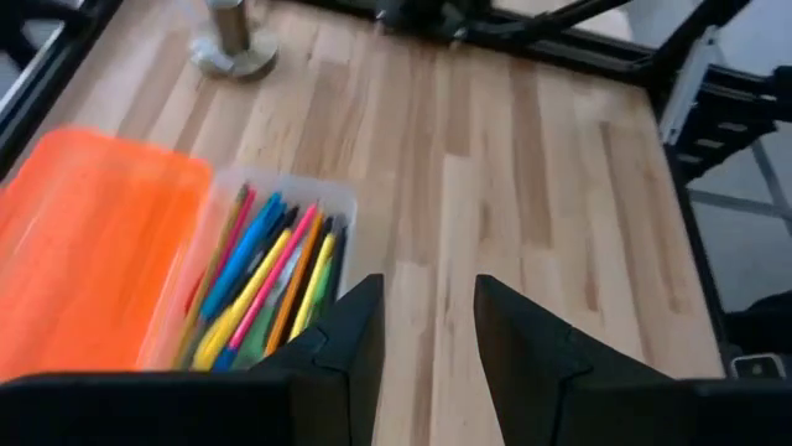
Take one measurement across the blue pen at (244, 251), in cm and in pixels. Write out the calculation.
True span ≈ 13.3 cm
Endpoints: (203, 318), (280, 193)
Span in the image = √((280 − 203)² + (318 − 193)²) = 147 px
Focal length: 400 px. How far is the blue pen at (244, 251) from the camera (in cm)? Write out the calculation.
Depth = focal length × true span ÷ span in the image = 400 × 13.3 ÷ 147 = 36.2 cm
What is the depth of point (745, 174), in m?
1.95
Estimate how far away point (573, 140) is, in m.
0.53
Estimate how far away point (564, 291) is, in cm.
42.5
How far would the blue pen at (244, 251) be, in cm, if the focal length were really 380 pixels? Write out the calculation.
Depth = focal length × true span ÷ span in the image = 380 × 13.3 ÷ 147 = 34.4 cm
